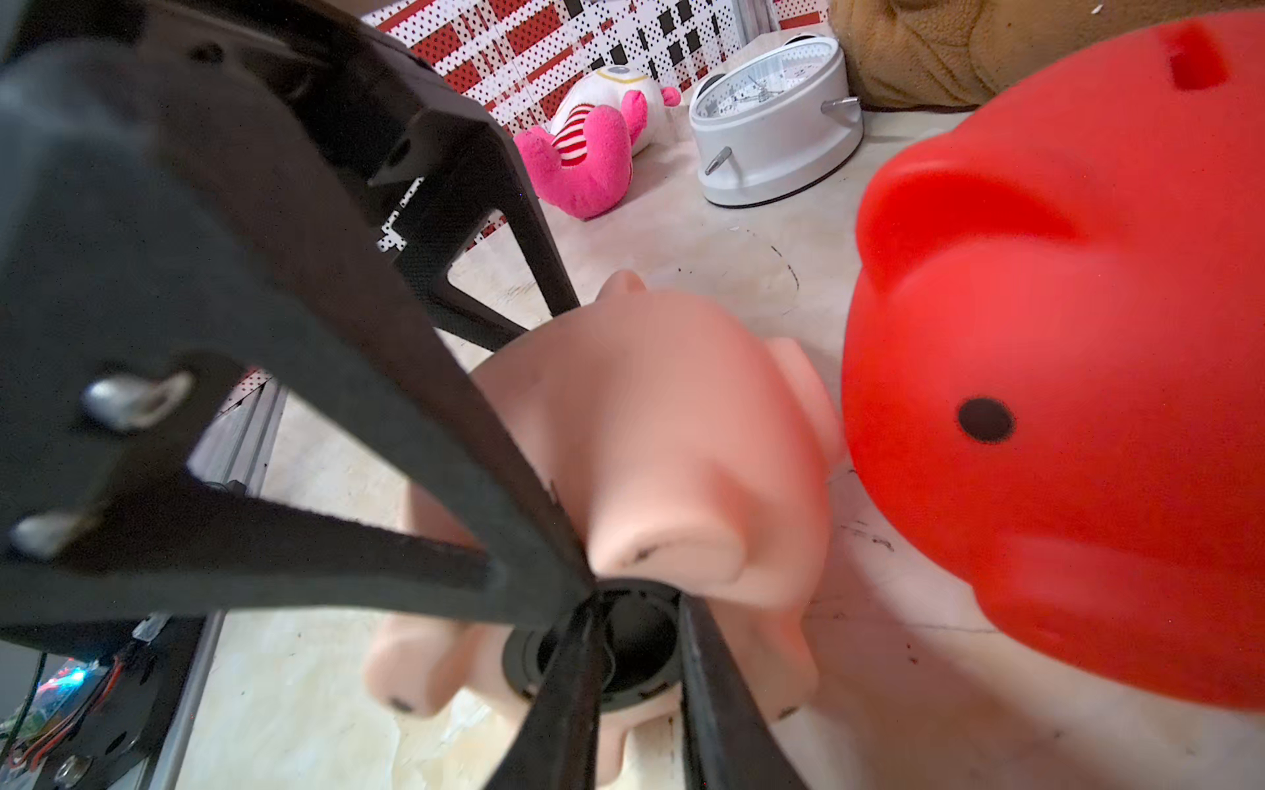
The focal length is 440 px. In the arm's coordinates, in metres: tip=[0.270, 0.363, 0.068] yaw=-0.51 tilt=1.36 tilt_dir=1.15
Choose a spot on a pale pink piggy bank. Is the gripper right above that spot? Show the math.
Pale pink piggy bank: at (669, 418)
Spot straight below the gripper: (638, 640)
Gap right in the image ~ 0.022 m
Gap up in the image ~ 0.020 m
Image right, in the arm's axes = (cos(yaw), sin(yaw)) = (cos(-0.51), sin(-0.51)) = (0.873, -0.488)
Image up, in the arm's axes = (-sin(yaw), cos(yaw)) = (0.488, 0.873)
Move = gap right * image right + gap up * image up = 0.022 * (0.873, -0.488) + 0.020 * (0.488, 0.873) = (0.029, 0.007) m
New position = tip + move = (0.270, 0.363) + (0.029, 0.007) = (0.299, 0.370) m
Distance to move = sqrt(0.029**2 + 0.007**2) = 0.030 m
Lined up (within 0.02 m)? 0.030 >= 0.02, so no
